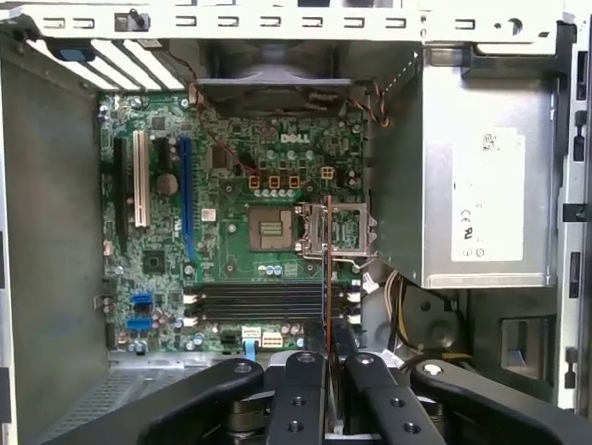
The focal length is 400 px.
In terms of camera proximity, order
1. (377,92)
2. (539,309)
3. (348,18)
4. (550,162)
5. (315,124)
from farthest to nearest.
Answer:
(315,124), (377,92), (539,309), (550,162), (348,18)

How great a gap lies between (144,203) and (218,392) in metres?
0.284

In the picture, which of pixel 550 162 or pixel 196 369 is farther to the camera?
pixel 196 369

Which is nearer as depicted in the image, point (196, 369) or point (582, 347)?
point (582, 347)

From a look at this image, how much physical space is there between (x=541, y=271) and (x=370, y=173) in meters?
0.179

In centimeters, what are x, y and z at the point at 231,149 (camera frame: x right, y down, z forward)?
(-5.9, -6.7, 36.3)

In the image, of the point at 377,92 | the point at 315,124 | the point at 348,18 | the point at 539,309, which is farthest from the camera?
the point at 315,124

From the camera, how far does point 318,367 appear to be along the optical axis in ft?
0.366

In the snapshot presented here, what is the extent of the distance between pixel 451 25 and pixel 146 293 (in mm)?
325

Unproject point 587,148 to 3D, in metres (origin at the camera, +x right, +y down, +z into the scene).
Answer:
(0.162, -0.041, 0.216)

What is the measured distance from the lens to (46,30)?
204mm

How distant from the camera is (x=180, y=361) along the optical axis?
0.386m

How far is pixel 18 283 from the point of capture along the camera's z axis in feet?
0.848

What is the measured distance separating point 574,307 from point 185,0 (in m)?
0.384

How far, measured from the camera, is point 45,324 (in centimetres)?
28.5

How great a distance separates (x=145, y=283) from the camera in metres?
0.370

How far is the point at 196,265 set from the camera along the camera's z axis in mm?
369

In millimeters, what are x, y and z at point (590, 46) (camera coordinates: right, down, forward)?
(162, -97, 213)

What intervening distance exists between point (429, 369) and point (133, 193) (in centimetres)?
32.0

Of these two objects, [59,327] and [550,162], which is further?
[59,327]

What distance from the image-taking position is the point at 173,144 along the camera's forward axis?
1.163 ft

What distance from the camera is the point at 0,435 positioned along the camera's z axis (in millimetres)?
219

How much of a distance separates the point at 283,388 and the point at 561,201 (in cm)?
20.5
